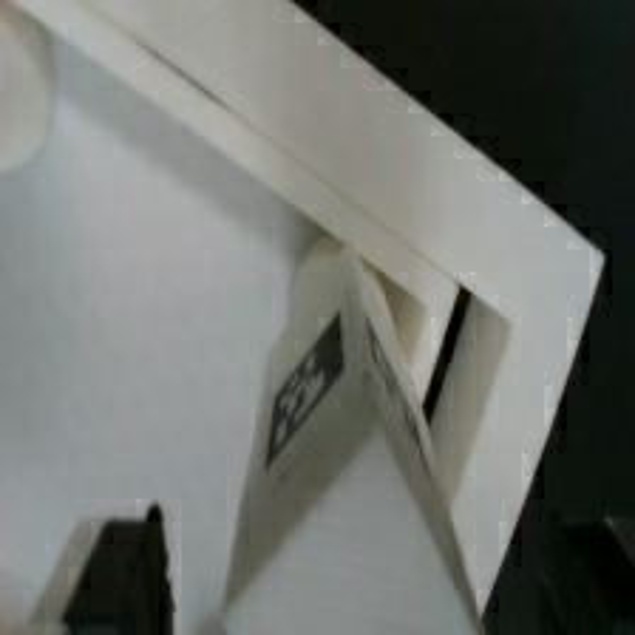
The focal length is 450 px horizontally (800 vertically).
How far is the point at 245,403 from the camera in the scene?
6.28 inches

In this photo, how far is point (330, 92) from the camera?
0.12 m

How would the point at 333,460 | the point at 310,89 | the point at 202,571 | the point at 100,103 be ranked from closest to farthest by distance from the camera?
the point at 333,460, the point at 310,89, the point at 100,103, the point at 202,571

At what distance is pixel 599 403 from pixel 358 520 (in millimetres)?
139

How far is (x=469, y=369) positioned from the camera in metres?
0.14

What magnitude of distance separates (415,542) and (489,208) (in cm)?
7.4

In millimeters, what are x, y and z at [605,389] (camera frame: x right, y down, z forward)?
(103, 16, 163)

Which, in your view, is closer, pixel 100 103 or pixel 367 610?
pixel 367 610

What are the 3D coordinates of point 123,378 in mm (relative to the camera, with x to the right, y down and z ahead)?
(-69, 13, 157)

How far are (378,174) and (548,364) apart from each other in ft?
0.19

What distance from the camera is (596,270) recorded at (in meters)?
0.12

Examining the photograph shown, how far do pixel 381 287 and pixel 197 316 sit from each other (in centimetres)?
6.3

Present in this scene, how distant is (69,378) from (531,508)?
0.561 ft

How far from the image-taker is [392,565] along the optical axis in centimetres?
6.5

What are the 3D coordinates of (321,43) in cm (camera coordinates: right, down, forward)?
(0.0, -3.8, 11.3)

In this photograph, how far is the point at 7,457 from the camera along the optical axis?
0.529 ft

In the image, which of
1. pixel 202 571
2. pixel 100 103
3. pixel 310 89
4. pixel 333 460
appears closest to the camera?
pixel 333 460

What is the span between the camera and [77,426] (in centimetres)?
16.0

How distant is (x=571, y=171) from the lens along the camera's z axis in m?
0.15

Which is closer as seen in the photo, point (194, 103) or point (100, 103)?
point (194, 103)

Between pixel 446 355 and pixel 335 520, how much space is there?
0.345 ft

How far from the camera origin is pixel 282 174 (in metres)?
0.12

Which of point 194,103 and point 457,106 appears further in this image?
point 457,106
